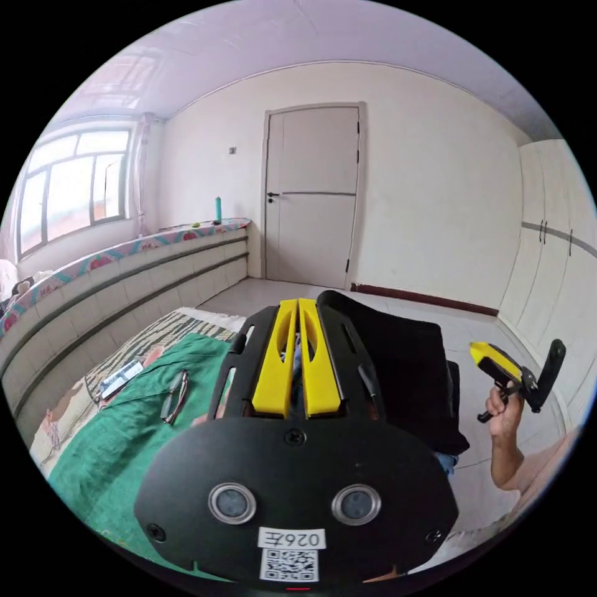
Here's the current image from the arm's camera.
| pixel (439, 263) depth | 168.2 cm |
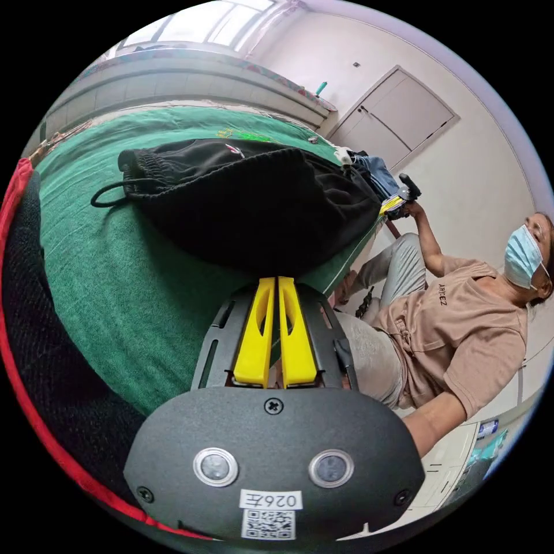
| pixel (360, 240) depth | 45.2 cm |
